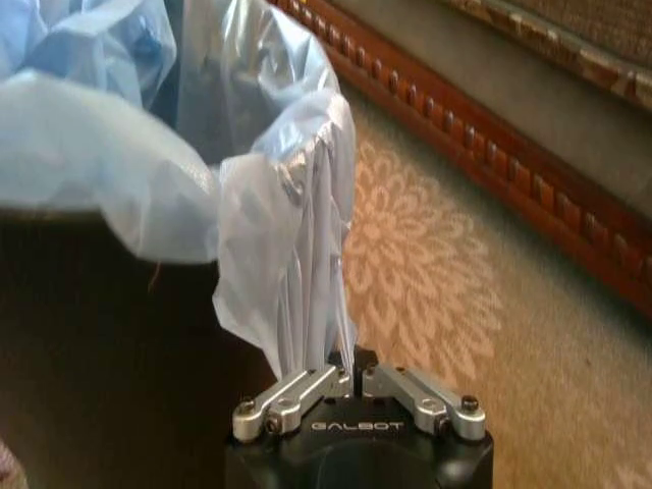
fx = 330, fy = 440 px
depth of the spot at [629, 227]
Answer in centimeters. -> 44.9 centimeters.
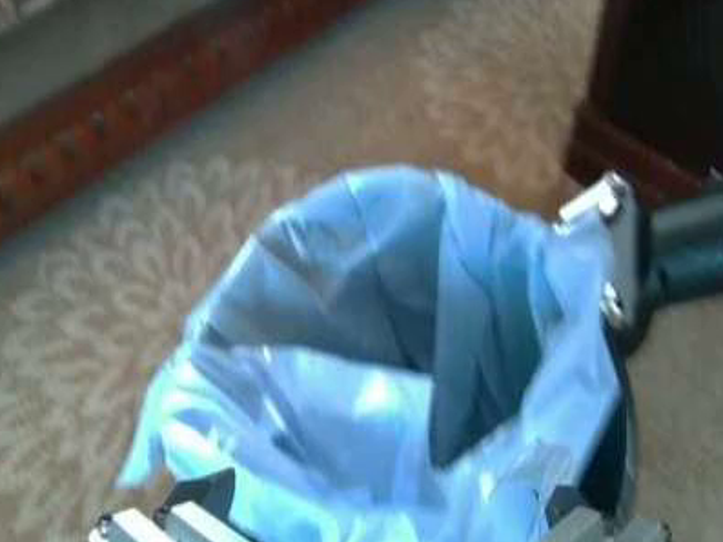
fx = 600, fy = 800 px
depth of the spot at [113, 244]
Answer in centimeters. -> 73.9 centimeters.
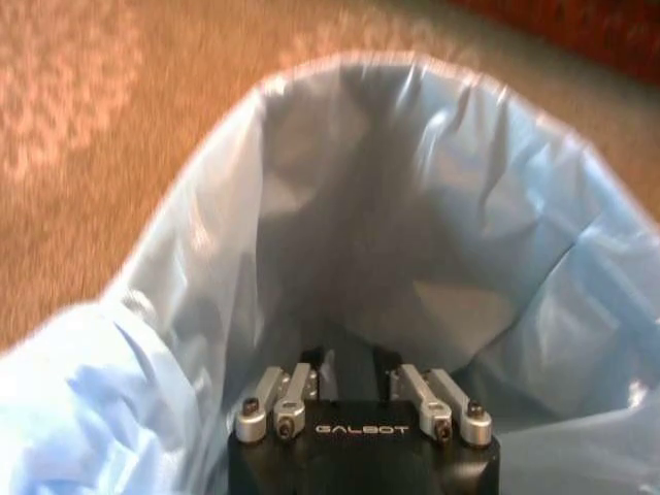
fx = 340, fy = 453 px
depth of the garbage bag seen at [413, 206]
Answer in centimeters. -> 18.8 centimeters.
